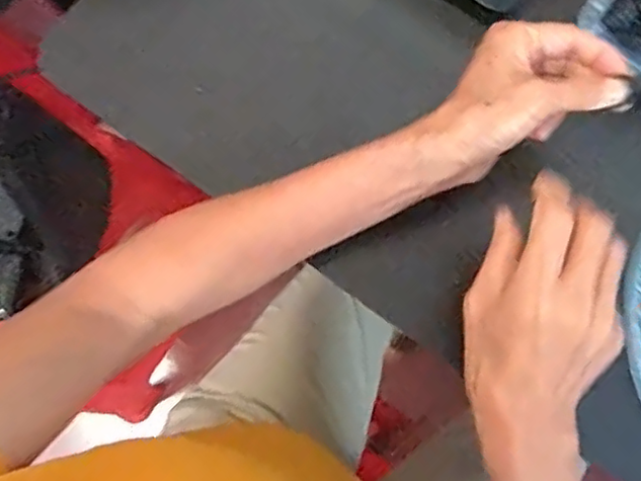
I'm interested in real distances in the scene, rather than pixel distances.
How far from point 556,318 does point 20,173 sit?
1.916 ft

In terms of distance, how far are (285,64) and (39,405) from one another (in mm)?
350

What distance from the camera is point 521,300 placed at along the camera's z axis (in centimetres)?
30.1

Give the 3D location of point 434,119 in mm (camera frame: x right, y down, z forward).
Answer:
(63, -67, 339)

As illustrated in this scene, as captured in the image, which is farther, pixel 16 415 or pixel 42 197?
pixel 42 197

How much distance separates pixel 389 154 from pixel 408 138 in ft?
0.045

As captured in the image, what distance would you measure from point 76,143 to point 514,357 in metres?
0.531

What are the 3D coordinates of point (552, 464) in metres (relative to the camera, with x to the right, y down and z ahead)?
(0.119, 0.113, 0.326)

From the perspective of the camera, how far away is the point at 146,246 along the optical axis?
37.1 centimetres

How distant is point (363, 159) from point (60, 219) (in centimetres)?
45.2

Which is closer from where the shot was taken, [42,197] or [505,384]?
[505,384]

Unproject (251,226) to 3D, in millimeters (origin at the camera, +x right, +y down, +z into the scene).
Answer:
(-38, -9, 364)

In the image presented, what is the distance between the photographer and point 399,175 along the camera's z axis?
0.350 metres

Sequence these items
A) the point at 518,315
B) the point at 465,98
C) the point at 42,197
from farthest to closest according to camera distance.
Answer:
the point at 42,197
the point at 465,98
the point at 518,315

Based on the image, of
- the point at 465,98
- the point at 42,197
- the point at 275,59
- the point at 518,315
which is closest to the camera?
the point at 518,315

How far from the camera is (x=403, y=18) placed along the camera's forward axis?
1.765 feet

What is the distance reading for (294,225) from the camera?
1.194 ft

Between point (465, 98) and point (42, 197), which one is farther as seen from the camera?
point (42, 197)

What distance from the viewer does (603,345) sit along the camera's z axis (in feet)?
1.015

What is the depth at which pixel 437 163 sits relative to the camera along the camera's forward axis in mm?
346

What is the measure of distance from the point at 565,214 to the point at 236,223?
0.179 m

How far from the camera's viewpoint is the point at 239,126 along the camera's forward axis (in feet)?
1.927

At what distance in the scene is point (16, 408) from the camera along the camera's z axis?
32.0cm
